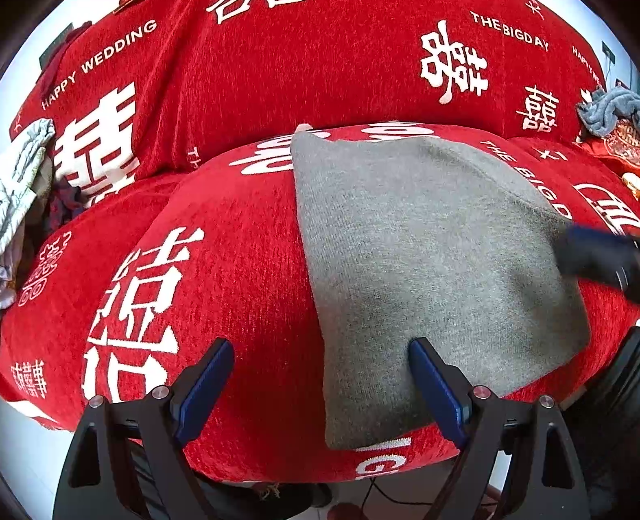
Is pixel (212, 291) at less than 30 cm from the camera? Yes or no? Yes.
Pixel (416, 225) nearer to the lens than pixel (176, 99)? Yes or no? Yes.
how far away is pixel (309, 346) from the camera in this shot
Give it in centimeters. Around 15.6 cm.
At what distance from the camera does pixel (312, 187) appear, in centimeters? Around 18.2 cm.
